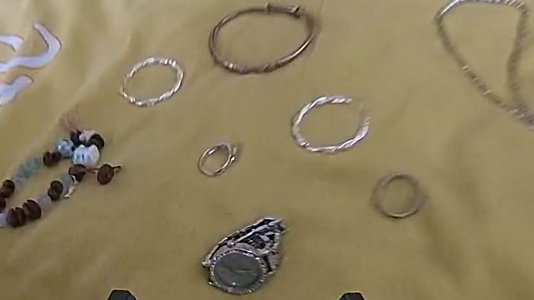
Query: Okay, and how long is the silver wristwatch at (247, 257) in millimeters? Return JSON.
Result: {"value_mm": 40}
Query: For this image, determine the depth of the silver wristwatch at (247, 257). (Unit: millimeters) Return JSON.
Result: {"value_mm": 186}
